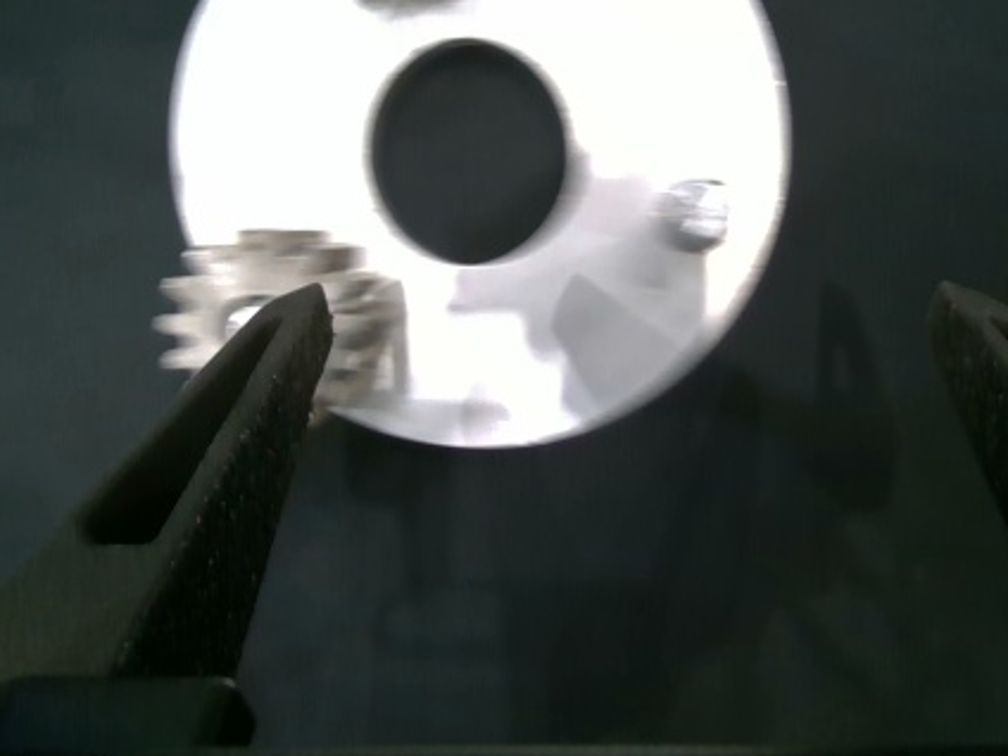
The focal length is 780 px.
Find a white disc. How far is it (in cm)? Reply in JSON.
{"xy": [550, 334], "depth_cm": 17.9}
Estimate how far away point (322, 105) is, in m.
0.176
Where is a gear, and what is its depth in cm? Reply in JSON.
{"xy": [279, 260], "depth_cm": 16.1}
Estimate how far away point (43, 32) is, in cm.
18.4
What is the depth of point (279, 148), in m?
0.178
